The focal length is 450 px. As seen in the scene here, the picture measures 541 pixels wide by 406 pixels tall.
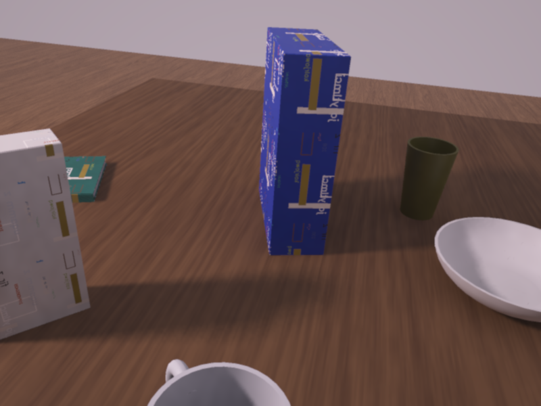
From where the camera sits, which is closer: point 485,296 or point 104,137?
point 485,296

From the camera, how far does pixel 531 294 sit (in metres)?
0.495

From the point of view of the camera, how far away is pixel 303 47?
1.496ft

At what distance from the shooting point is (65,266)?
1.333ft

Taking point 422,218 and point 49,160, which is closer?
point 49,160

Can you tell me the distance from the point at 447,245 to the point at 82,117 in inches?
29.18

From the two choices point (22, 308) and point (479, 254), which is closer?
point (22, 308)

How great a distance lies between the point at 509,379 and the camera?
0.394 meters

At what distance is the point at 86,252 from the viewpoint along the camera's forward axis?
20.50 inches

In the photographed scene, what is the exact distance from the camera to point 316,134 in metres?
0.467

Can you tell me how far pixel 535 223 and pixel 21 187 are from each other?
0.643 m

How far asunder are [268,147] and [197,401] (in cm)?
34.4

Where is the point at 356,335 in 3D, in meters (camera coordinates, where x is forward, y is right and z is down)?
(0.430, 0.082, 0.126)

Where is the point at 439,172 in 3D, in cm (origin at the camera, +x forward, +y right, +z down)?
(58.8, 22.0, -3.9)

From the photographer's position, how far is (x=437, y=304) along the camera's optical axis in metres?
0.477

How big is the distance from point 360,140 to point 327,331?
54.1 cm

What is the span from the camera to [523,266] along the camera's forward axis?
535 millimetres

